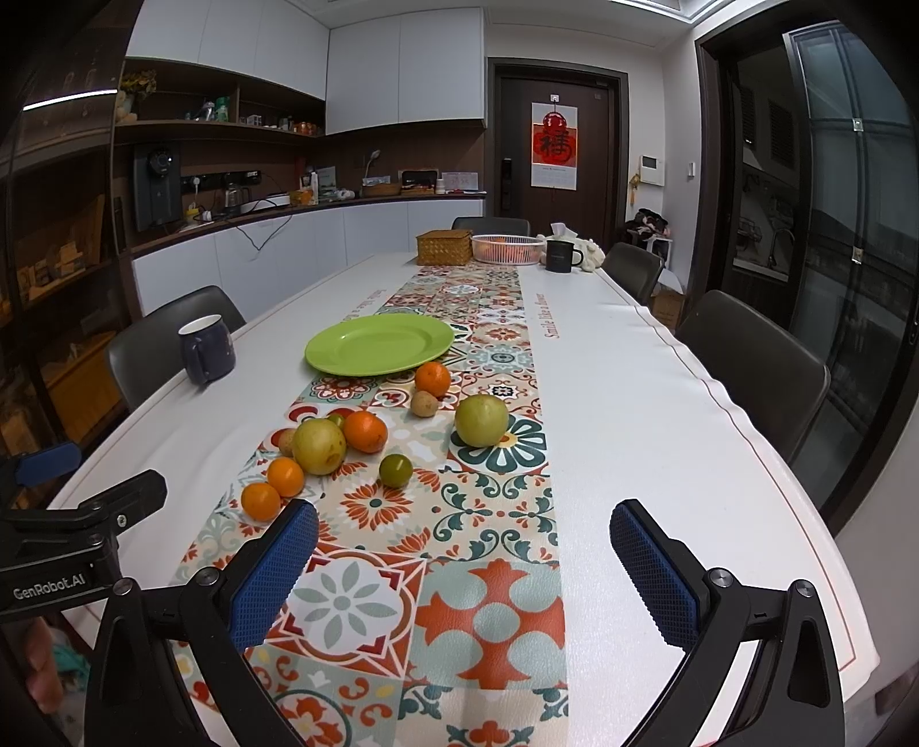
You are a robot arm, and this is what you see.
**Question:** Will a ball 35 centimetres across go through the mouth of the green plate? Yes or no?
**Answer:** no

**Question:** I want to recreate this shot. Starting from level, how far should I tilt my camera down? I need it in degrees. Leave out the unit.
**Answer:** 28

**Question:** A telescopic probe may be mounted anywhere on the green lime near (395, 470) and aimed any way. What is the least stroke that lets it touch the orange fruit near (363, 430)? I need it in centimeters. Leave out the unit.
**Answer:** 3

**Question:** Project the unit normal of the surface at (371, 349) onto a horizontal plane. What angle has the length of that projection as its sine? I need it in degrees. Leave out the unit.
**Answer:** 2

